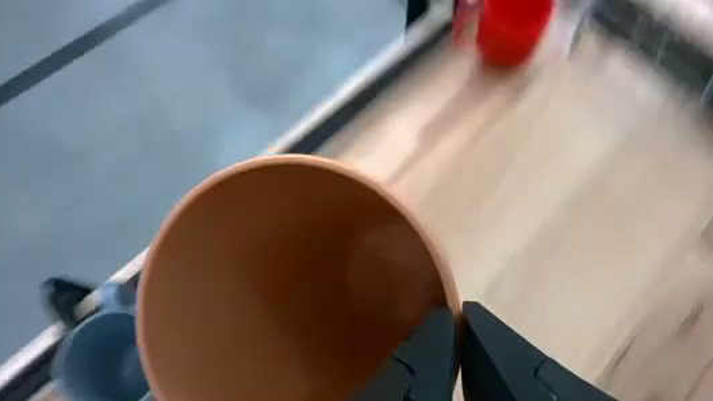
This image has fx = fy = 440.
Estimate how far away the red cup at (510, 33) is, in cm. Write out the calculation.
True size: about 7.7 cm
Opposite edges: (478, 33), (541, 33)
Apparent size = 541 - 478 = 63 px
Depth = focal length * true size / apparent size = 440 * 7.7 / 63 = 53.8 cm
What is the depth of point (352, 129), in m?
0.532
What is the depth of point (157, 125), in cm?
146.5
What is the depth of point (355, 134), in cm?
53.0
